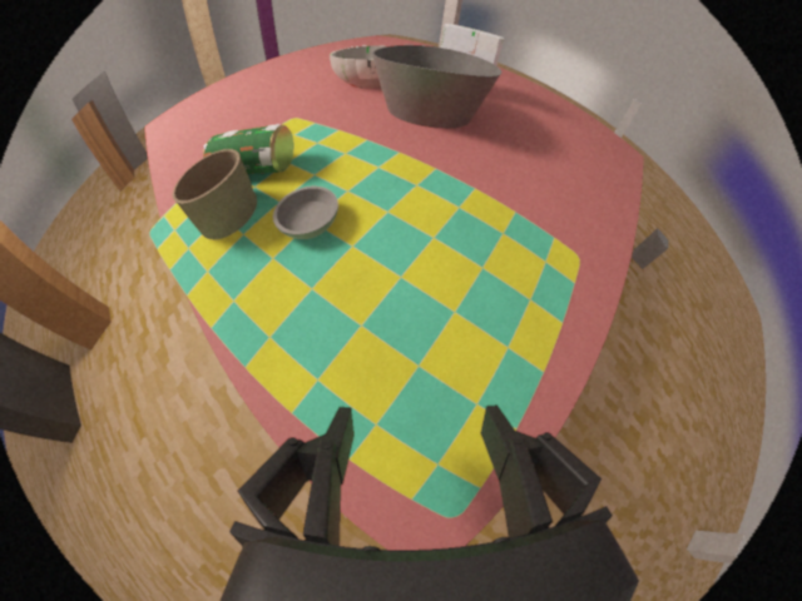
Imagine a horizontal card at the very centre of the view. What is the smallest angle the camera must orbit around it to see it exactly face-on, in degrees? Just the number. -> 25
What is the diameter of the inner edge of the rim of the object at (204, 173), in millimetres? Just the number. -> 84
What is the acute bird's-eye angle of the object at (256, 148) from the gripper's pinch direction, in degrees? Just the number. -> 5
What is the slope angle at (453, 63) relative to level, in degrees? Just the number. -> 76
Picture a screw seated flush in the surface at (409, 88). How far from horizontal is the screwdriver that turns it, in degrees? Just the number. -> 14
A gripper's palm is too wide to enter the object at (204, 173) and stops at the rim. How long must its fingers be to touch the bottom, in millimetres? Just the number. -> 63
